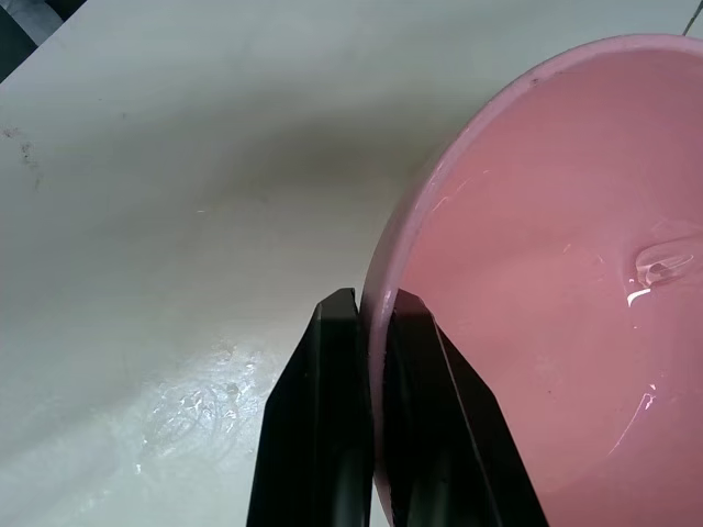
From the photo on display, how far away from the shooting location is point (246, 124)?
0.257 m

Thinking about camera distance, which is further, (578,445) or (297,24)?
(297,24)

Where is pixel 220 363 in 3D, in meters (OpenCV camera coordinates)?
(-0.067, 0.054, 0.233)

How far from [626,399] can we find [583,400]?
0.018 meters

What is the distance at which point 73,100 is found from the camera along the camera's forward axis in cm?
22.7

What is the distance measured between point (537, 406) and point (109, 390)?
0.196 metres

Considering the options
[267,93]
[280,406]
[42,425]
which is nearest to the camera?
[280,406]

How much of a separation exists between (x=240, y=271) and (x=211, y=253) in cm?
1.9

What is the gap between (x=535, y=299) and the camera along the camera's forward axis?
5.45 inches

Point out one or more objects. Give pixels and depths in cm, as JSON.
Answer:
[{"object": "small wet drop", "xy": [665, 265], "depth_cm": 14.7}]

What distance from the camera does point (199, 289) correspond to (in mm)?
237

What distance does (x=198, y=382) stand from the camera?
0.746 ft

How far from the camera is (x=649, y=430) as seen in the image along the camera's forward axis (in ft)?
0.494

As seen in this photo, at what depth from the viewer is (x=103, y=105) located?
232 mm

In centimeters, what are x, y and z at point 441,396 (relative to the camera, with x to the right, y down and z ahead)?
(1.4, 2.0, 6.3)

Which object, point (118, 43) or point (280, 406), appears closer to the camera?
point (280, 406)

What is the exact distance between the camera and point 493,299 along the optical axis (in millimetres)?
133

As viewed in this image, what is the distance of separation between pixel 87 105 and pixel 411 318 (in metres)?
0.236
